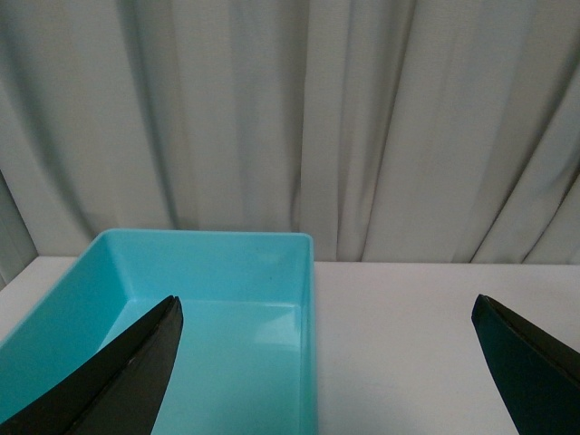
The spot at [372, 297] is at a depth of 47.6 cm.
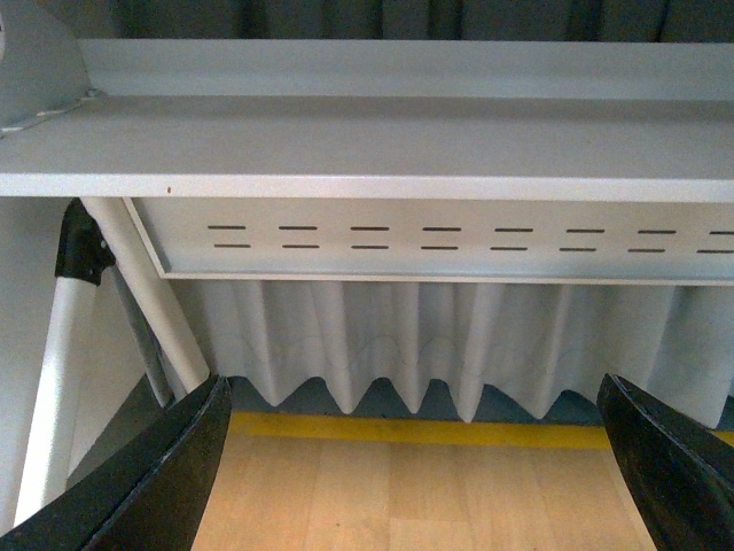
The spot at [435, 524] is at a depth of 65.2 cm.
